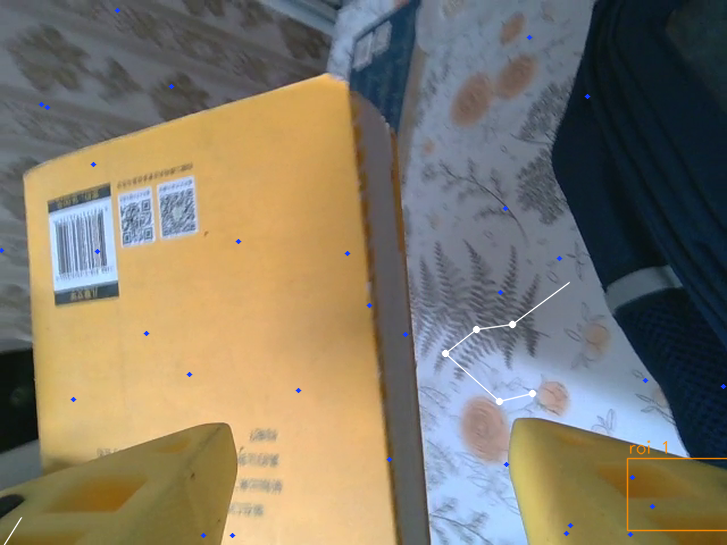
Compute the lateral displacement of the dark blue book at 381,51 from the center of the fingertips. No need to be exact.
16 millimeters to the right.
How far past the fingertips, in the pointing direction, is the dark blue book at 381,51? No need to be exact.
419 millimeters.
